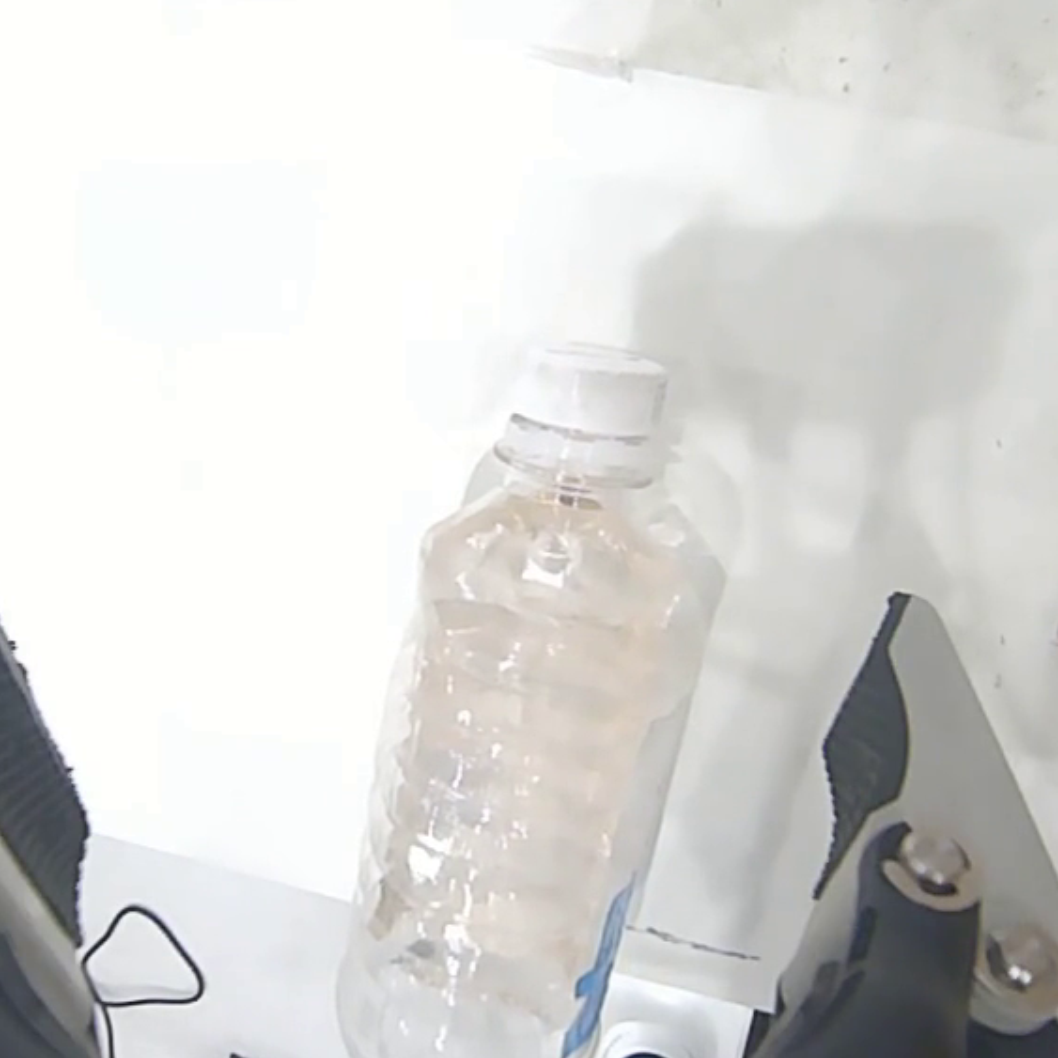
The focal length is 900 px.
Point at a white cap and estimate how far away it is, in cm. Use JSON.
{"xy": [583, 388], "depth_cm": 16.1}
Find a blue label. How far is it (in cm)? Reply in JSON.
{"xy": [600, 974], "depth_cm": 19.9}
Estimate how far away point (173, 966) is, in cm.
117.6
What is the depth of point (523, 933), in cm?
19.0
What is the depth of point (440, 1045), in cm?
20.1
